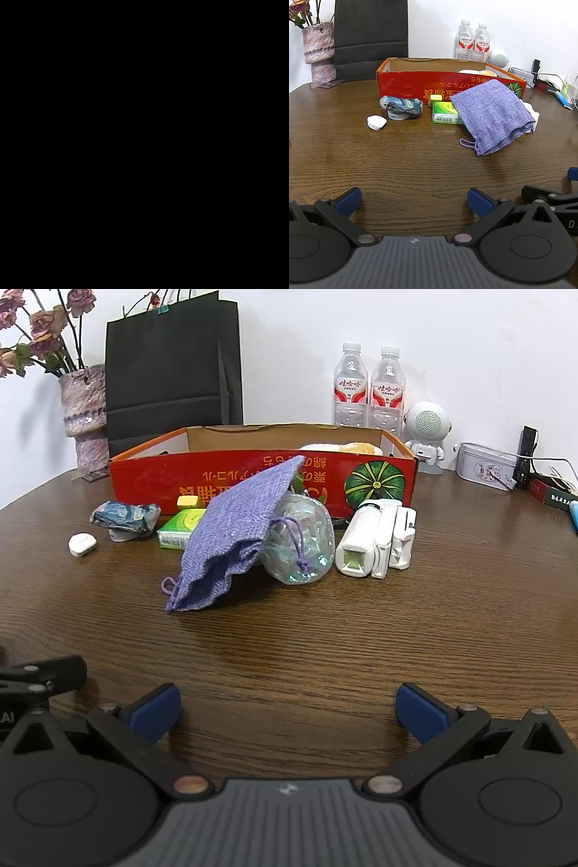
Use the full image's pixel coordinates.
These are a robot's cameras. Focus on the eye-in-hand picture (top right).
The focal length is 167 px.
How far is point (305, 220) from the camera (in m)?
0.064
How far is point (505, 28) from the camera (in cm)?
47.0
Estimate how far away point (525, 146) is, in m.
0.222
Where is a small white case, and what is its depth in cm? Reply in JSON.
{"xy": [376, 122], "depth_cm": 24.3}
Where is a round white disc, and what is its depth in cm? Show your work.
Pixel: (397, 115)
Edge pixels: (387, 114), (408, 118)
Size in pixels = √((408 − 387)² + (118 − 114)²) = 21 px
Real size ≈ 3.5 cm
Depth = focal length × real size ÷ size in pixels = 167 × 3.5 ÷ 21 = 27.8 cm
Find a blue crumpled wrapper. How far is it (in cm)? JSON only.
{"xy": [401, 104], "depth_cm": 27.1}
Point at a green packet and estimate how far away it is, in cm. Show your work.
Pixel: (444, 111)
Edge pixels: (431, 112), (458, 113)
Size in pixels = √((458 − 431)² + (113 − 112)²) = 27 px
Real size ≈ 4.2 cm
Depth = focal length × real size ÷ size in pixels = 167 × 4.2 ÷ 27 = 26.0 cm
